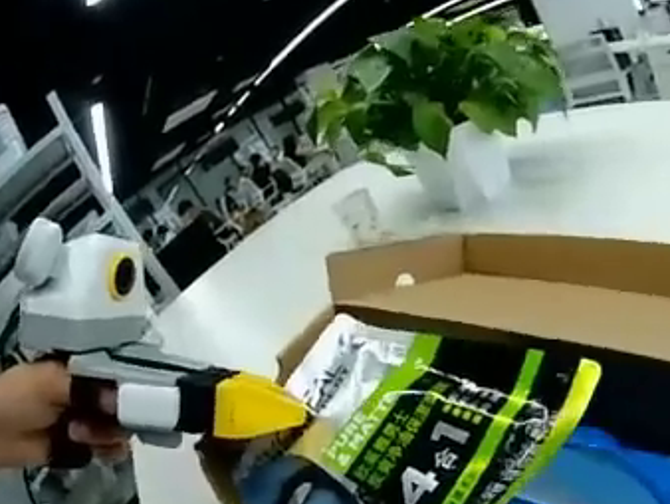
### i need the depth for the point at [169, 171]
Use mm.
about 5927 millimeters

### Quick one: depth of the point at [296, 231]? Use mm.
about 1193 millimeters

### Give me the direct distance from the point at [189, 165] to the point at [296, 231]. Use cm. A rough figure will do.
about 541 centimeters

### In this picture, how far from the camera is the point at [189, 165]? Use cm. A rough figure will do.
about 600 centimeters

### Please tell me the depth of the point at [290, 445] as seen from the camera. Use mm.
about 185 millimeters

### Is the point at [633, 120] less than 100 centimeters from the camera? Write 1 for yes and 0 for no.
1

